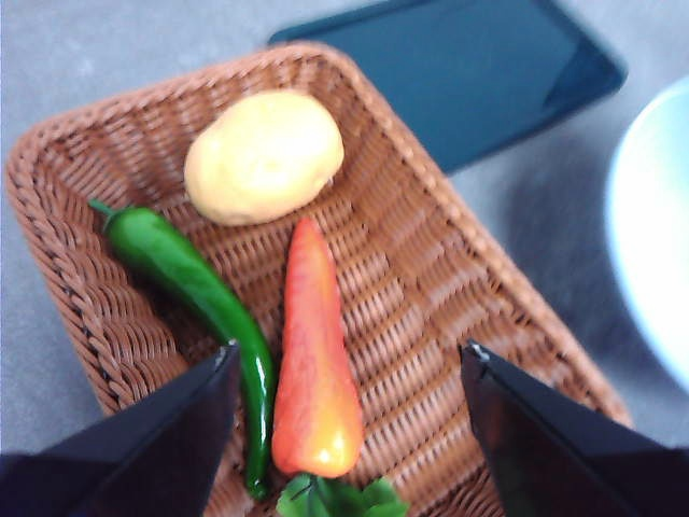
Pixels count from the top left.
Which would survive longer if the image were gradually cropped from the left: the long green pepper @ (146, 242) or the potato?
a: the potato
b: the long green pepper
a
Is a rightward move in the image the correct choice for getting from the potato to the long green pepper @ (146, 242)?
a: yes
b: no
b
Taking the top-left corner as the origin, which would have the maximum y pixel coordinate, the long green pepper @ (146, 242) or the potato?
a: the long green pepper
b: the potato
a
